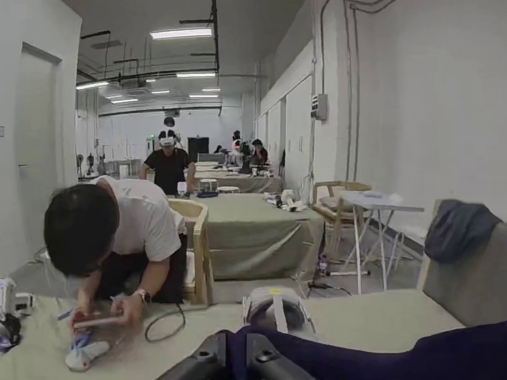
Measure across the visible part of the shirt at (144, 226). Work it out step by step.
Actual size ≈ 29.9 cm
Edges: (130, 179), (156, 261)
Size in pixels = sqrt((156 - 130)^2 + (261 - 179)^2) = 86 px
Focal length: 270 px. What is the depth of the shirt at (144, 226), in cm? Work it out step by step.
Distance = focal length * actual size / size in pixels = 270 * 29.9 / 86 = 93.9 cm
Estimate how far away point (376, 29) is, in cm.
272.0
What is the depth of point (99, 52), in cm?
625.7
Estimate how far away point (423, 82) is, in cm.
214.4
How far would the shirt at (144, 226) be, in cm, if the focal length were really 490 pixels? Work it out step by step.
Distance = focal length * actual size / size in pixels = 490 * 29.9 / 86 = 170.4 cm
